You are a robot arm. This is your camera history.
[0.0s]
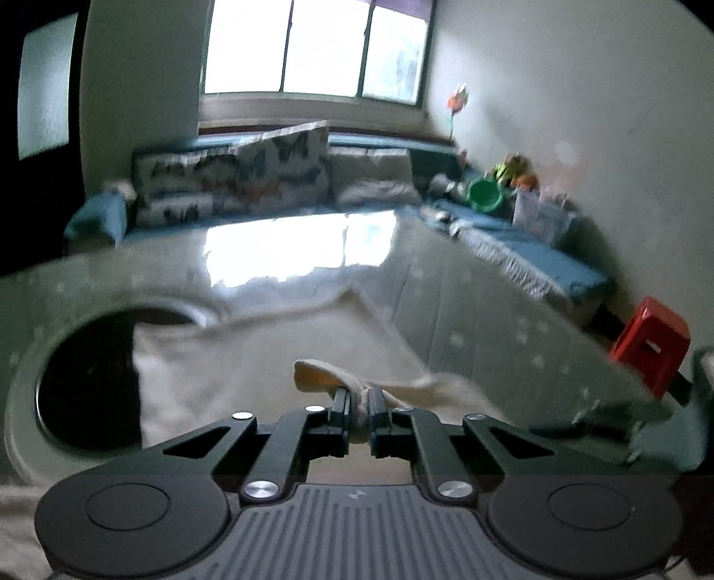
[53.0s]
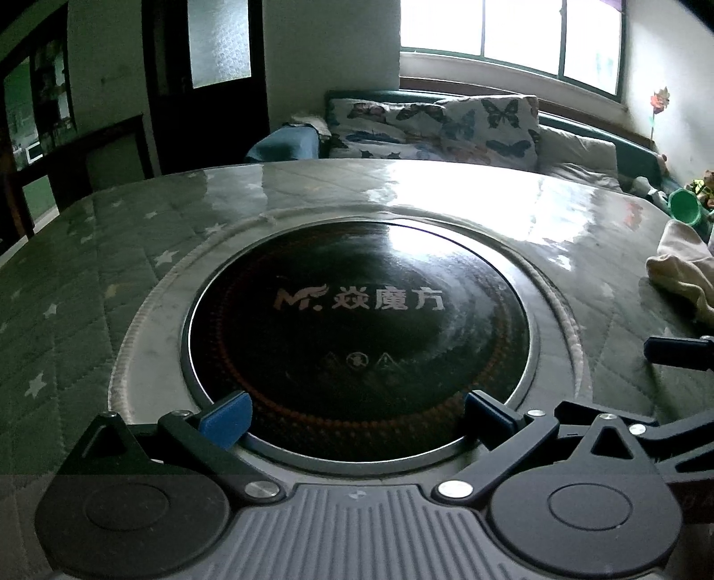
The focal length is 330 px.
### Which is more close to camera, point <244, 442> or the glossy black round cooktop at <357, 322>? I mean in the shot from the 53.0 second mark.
Point <244, 442>.

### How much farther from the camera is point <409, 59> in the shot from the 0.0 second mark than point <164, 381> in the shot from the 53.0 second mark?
228 cm.

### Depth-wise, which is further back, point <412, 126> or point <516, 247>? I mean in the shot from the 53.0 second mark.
Point <412, 126>.

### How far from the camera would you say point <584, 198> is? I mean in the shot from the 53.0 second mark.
Approx. 40 cm.

